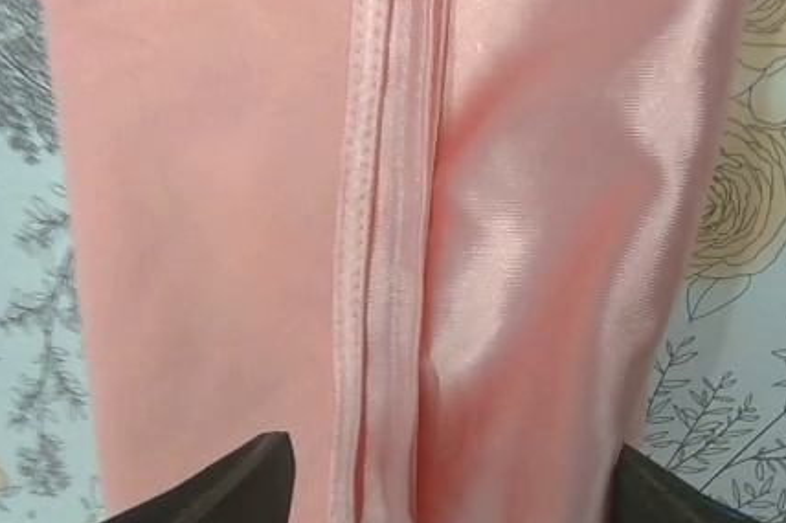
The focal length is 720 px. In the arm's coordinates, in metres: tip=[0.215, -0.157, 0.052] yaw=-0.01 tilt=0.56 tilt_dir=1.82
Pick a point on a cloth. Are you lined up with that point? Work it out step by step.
Cloth: at (386, 160)
Going straight down, the gripper lands at: (457, 416)
Offset right in the image: about -0.017 m
Offset up in the image: about 0.057 m
Image right, in the arm's axes = (cos(yaw), sin(yaw)) = (cos(-0.01), sin(-0.01)) = (1.000, -0.010)
Image up, in the arm's axes = (-sin(yaw), cos(yaw)) = (0.010, 1.000)
Move = offset right * image right + offset up * image up = -0.017 * (1.000, -0.010) + 0.057 * (0.010, 1.000) = (-0.016, 0.057) m
Target = tip + move = (0.215, -0.157) + (-0.016, 0.057) = (0.199, -0.100) m
Length of the move = sqrt((-0.016)^2 + 0.057^2) = 0.059 m
Lined up (within 0.02 m)? 0.059 >= 0.02, so no
